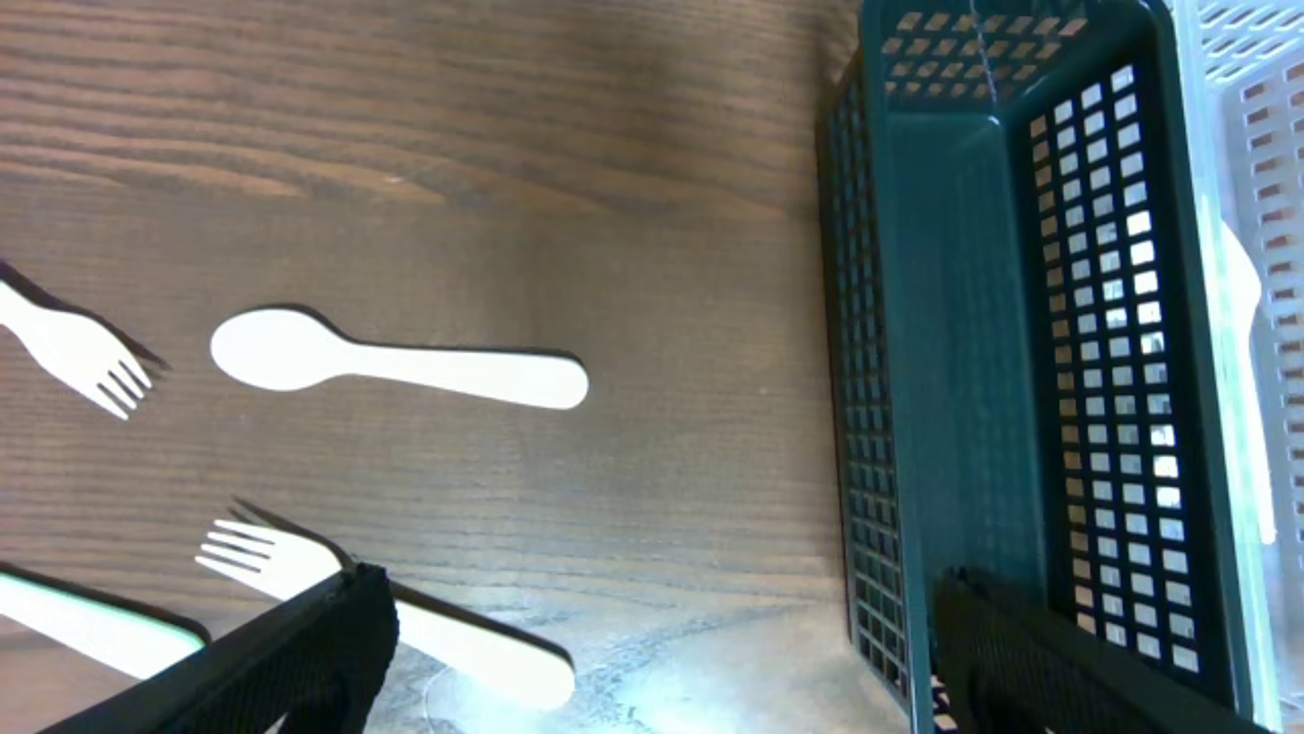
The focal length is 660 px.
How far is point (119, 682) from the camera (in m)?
0.266
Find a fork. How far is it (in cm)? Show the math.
Location: (74, 347)
Edges: (51, 371), (87, 317)
Apparent span = √((87 - 51)² + (371 - 317)²) = 65 px
Actual span ≈ 2.7 cm
Distance from the camera = focal length × actual span / apparent span = 660 × 2.7 / 65 = 27.4 cm
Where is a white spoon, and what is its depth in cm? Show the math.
Location: (278, 349)
Edges: (210, 345), (582, 369)
Apparent span = √((582 - 210)² + (369 - 345)²) = 373 px
Actual span ≈ 15.9 cm
Distance from the camera = focal length × actual span / apparent span = 660 × 15.9 / 373 = 28.1 cm
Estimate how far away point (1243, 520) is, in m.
0.240
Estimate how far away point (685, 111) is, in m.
0.319
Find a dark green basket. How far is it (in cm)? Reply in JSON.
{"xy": [1029, 439], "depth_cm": 32.2}
